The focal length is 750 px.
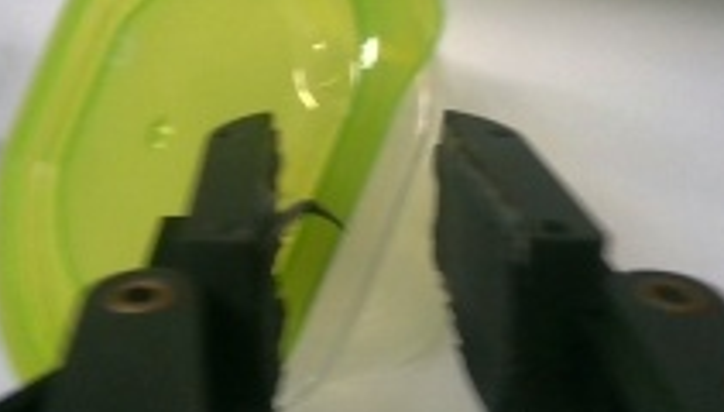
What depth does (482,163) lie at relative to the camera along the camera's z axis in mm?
92

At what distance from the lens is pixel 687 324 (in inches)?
2.83

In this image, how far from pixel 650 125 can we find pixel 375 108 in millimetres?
56

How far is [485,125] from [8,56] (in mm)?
282

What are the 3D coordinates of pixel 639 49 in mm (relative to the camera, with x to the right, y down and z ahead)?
(52, -30, 143)

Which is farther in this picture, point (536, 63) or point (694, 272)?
point (536, 63)

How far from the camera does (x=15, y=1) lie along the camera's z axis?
326 millimetres

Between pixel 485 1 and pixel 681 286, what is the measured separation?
0.10 m

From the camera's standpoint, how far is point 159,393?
61mm

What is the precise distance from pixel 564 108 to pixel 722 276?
0.04 metres

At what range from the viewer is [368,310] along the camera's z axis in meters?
0.17

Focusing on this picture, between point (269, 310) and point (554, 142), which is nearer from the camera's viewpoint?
point (269, 310)

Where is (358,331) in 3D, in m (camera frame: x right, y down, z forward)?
(-0.001, 0.027, 0.168)

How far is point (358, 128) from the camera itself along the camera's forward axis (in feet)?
0.38

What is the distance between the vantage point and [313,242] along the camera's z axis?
11.3 cm

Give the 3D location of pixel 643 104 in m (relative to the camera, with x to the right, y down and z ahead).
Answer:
(0.051, -0.019, 0.140)

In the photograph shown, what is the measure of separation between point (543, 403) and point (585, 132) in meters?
0.08

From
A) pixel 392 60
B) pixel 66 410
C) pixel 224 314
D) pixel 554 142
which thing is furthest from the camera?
pixel 554 142

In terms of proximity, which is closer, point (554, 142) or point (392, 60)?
point (392, 60)

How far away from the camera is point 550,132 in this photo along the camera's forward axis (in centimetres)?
15.1

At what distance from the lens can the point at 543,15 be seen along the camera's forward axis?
156 millimetres

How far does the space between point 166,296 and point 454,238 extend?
4.0cm

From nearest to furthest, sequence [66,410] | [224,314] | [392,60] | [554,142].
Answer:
[66,410]
[224,314]
[392,60]
[554,142]
